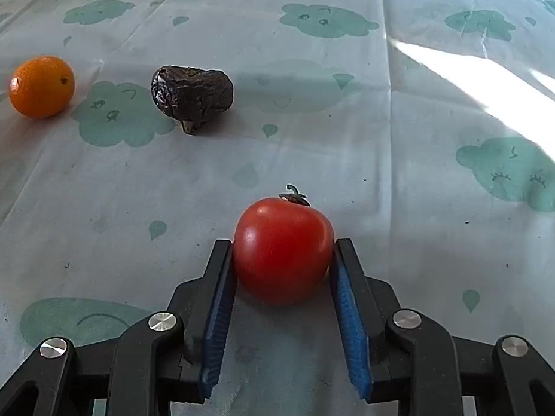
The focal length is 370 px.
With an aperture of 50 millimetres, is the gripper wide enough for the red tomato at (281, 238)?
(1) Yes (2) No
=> 1
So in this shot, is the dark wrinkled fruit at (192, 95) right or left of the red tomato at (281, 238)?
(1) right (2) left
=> 2
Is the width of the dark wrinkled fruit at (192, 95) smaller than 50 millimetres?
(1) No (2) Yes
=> 2
